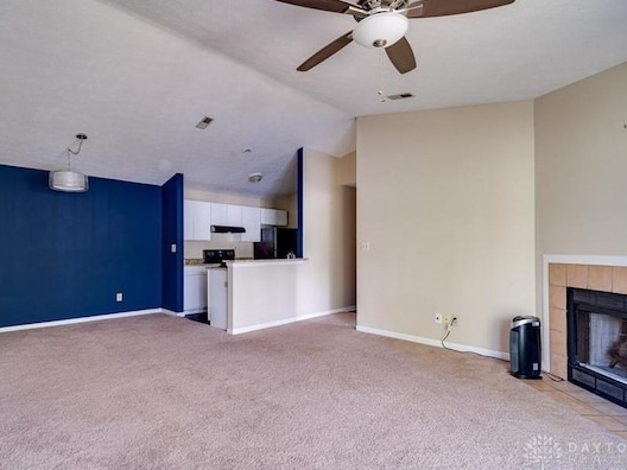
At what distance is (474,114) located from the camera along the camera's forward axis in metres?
4.05

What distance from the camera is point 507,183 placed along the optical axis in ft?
12.7

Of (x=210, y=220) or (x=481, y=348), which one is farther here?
(x=210, y=220)

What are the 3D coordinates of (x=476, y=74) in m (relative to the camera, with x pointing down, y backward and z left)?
(-1.41, -3.28, -1.42)

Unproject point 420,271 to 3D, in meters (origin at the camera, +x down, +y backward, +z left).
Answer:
(0.43, -4.38, -1.25)

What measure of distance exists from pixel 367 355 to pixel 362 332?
3.04ft

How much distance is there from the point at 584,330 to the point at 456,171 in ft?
6.27

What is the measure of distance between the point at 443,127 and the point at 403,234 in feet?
4.28

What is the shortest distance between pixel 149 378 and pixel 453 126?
13.2 ft

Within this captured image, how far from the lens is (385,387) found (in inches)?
117

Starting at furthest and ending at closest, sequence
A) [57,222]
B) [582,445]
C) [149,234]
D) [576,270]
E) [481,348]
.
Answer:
[149,234]
[57,222]
[481,348]
[576,270]
[582,445]

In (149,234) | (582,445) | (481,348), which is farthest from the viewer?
(149,234)

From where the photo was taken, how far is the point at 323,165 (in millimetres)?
5877

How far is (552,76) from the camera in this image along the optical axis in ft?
10.6

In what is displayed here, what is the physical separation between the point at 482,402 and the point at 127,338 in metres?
3.87

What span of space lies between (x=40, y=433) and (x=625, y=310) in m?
4.12

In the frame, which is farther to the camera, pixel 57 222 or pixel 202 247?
pixel 202 247

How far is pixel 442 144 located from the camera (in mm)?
4259

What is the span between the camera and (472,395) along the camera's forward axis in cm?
289

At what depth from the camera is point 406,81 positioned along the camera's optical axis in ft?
11.6

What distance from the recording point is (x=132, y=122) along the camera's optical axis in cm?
412

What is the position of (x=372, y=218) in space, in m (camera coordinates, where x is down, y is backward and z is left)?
(-0.21, -4.76, -0.75)
